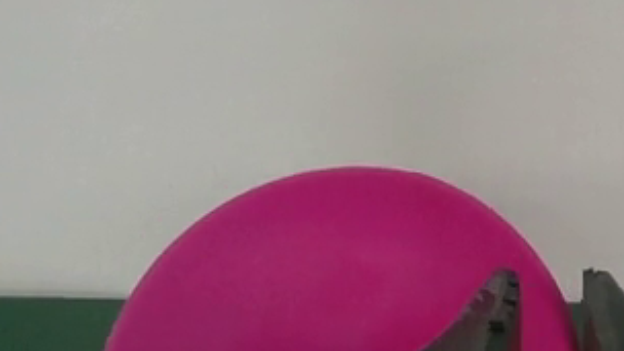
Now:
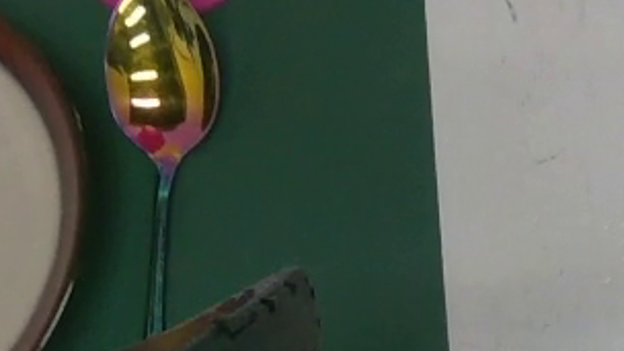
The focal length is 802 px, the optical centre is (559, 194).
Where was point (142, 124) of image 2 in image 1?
out of view
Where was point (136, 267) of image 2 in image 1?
out of view
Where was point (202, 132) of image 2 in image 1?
out of view
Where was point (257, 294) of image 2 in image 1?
on the gripper
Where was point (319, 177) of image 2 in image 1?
out of view
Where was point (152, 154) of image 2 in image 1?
out of view
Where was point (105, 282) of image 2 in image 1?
out of view
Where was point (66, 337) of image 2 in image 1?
out of view
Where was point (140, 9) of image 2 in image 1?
out of view
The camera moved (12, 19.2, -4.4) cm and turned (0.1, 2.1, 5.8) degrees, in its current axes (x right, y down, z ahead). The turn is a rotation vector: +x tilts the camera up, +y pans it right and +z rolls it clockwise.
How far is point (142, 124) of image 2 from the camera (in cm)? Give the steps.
Match in image 1: out of view, so can't triangulate
Depth ≈ 29.5 cm
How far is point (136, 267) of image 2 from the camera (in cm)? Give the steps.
Match in image 1: out of view, so can't triangulate
Depth ≈ 29.9 cm
